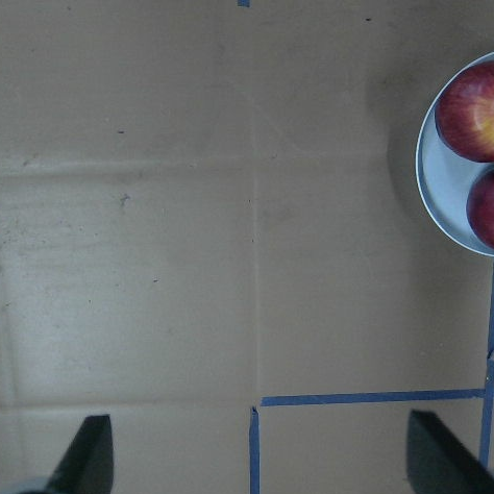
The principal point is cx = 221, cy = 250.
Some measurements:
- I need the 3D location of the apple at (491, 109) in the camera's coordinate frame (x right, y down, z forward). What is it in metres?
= (0.204, -0.106, 0.365)
